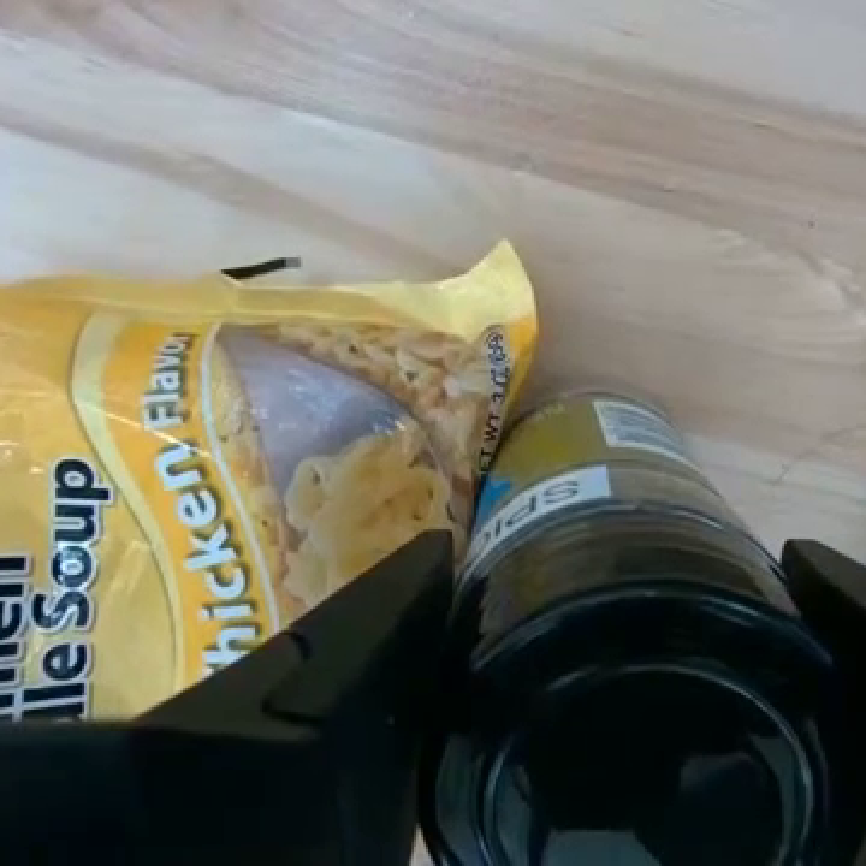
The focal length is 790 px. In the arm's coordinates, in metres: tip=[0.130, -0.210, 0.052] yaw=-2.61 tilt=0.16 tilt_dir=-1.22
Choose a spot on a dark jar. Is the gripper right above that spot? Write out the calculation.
Dark jar: pixel (621, 614)
Spot straight below the gripper: (624, 568)
Offset right in the picture ≈ -0.005 m
Offset up in the picture ≈ 0.010 m (measured parallel to the ground, though from here the point appears below the landing spot)
Picture right, in the arm's axes = (cos(yaw), sin(yaw)) = (cos(-2.61), sin(-2.61)) = (-0.862, -0.507)
Picture up, in the arm's axes = (-sin(yaw), cos(yaw)) = (0.507, -0.862)
Move = offset right * picture right + offset up * picture up = -0.005 * (-0.862, -0.507) + 0.010 * (0.507, -0.862) = (0.009, -0.006) m
Goal = tip + move = (0.130, -0.210) + (0.009, -0.006) = (0.139, -0.216) m
Distance to move = sqrt(0.009^2 + (-0.006)^2) = 0.011 m
Lined up (within 0.02 m)? 0.011 < 0.02, so yes
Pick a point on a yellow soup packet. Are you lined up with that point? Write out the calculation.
Yellow soup packet: pixel (140, 518)
Spot straight below the gripper: (624, 568)
Offset right in the picture ≈ -0.077 m
Offset up in the picture ≈ 0.001 m
Picture right, in the arm's axes = (cos(yaw), sin(yaw)) = (cos(-2.61), sin(-2.61)) = (-0.862, -0.507)
Picture up, in the arm's axes = (-sin(yaw), cos(yaw)) = (0.507, -0.862)
Move = offset right * picture right + offset up * picture up = -0.077 * (-0.862, -0.507) + 0.001 * (0.507, -0.862) = (0.067, 0.038) m
Goal = tip + move = (0.130, -0.210) + (0.067, 0.038) = (0.197, -0.172) m
Distance to move = sqrt(0.067^2 + 0.038^2) = 0.077 m
Lined up (within 0.02 m)? 0.077 >= 0.02, so no
